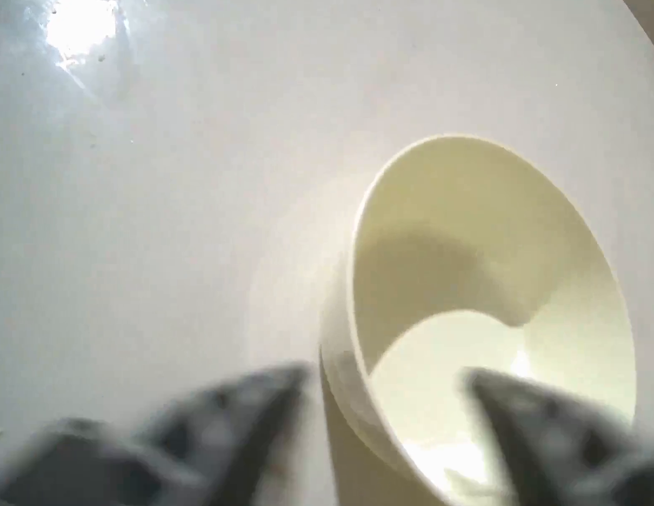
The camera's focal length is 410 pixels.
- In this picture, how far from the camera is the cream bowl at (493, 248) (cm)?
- About 16.4 centimeters from the camera.
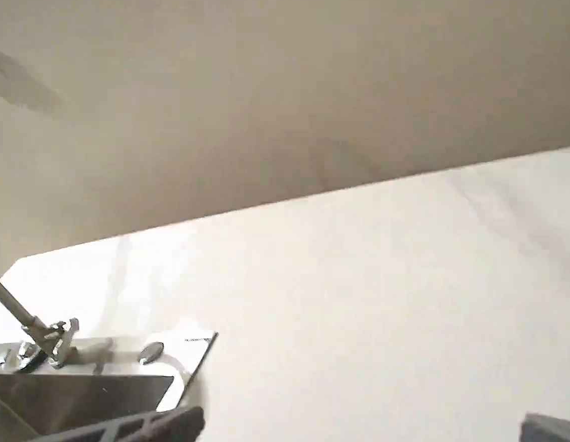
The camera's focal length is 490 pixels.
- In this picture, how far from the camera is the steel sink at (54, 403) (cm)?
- About 63.2 centimeters from the camera.
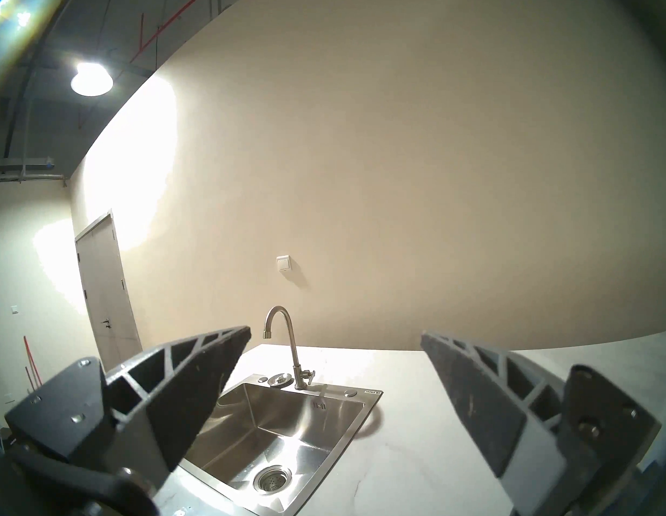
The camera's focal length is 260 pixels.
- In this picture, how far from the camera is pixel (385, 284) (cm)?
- About 117.5 centimeters from the camera.
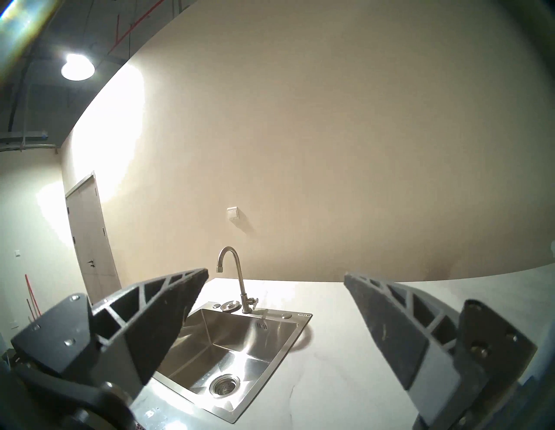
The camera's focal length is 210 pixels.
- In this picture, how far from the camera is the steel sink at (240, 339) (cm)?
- About 82.6 centimeters from the camera.
